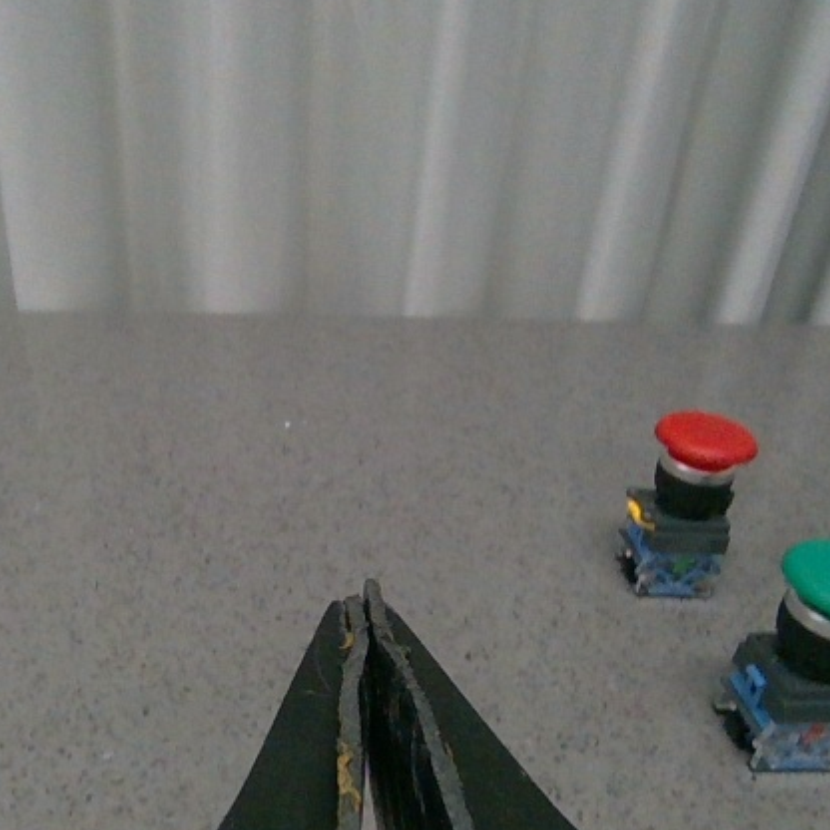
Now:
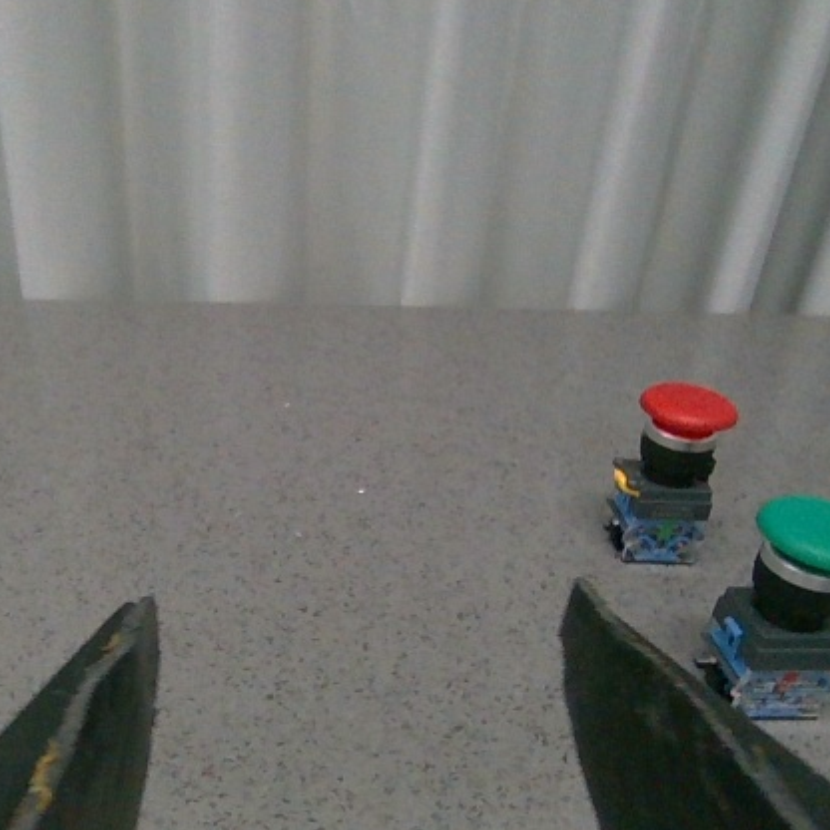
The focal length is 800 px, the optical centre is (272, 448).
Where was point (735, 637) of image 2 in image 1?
[757, 687]
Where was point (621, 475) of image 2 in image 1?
[635, 507]
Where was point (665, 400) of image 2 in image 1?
[681, 430]
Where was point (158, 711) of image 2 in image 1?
[154, 763]
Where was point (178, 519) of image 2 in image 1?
[175, 550]
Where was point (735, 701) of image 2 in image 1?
[757, 753]
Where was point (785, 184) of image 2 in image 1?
[798, 191]
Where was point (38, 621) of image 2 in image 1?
[30, 663]
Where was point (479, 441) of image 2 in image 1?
[486, 463]
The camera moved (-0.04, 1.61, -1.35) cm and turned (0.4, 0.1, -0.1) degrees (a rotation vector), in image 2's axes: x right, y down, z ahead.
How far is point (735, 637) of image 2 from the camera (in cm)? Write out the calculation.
In image 1: (757, 687)
Lens distortion: small
Without the rotation = (757, 687) rotated by (-0.4, -0.1, 0.1) degrees = (756, 694)
Disparity in y = 694 − 637 = 57 px
Pixels from centre = 694 − 448 = 246 px
Depth = (focal length × move down − pixels from centre × move ahead) / disparity = (800 × 1.61 − 246 × (-1.35)) / 57 = (1288 − (-332.1)) / 57 = 1620.1 / 57 = 28.4 cm
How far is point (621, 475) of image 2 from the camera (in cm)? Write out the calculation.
In image 1: (635, 507)
Lens distortion: small
Without the rotation = (635, 507) rotated by (-0.4, -0.1, 0.1) degrees = (633, 513)
Disparity in y = 513 − 475 = 38 px
Pixels from centre = 513 − 448 = 65 px
Depth = (focal length × move down − pixels from centre × move ahead) / disparity = (800 × 1.61 − 65 × (-1.35)) / 38 = (1288 − (-87.75)) / 38 = 1375.75 / 38 = 36.2 cm
